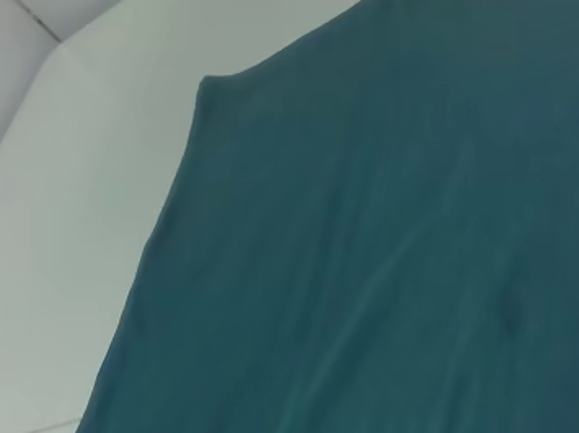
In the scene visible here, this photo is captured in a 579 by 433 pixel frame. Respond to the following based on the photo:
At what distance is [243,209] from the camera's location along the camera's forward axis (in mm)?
608

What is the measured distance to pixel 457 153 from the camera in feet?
1.634

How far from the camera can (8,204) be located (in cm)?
93.0

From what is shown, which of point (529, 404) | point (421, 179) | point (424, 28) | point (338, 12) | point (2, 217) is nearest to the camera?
point (529, 404)

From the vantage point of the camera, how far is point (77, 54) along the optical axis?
1071mm

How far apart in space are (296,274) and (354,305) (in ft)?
0.191

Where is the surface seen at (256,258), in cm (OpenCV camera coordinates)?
(-1.8, 2.4, 56.1)

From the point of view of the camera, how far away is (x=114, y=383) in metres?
0.577

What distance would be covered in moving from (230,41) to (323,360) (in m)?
0.400

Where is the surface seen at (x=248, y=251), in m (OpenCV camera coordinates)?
(-0.024, 0.020, 0.574)

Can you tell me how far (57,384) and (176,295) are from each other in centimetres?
10.6

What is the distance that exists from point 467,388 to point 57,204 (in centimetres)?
52.8

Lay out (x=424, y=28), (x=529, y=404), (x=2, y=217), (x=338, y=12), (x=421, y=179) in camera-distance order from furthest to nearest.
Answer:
(x=2, y=217) > (x=338, y=12) > (x=424, y=28) > (x=421, y=179) > (x=529, y=404)

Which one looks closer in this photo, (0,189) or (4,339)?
(4,339)

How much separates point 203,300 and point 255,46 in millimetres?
259

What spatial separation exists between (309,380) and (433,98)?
17.8 cm

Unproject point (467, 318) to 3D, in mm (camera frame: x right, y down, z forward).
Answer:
(75, 43, 417)

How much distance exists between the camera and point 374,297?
0.468 m

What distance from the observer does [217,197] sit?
0.641 metres

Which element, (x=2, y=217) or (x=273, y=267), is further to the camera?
(x=2, y=217)

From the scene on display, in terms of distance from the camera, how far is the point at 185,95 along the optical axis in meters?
0.794

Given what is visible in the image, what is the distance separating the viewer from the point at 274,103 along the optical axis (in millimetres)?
672

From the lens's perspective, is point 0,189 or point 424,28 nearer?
point 424,28
